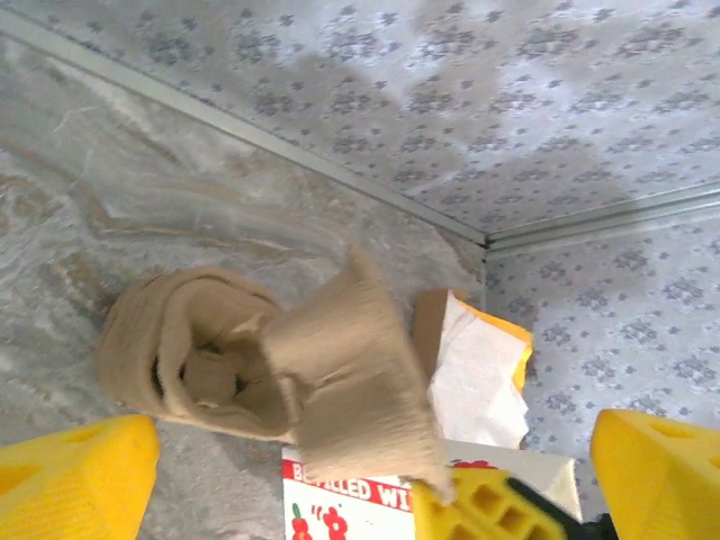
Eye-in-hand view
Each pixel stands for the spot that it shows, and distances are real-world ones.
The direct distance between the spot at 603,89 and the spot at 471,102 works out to 5.2 in.
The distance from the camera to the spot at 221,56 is 16.5 in.
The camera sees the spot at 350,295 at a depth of 6.4 in.
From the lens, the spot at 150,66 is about 17.1 in away.
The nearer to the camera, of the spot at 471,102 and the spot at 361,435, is the spot at 361,435.
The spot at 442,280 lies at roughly 28.5 in from the camera.
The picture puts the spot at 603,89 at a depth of 17.5 in.
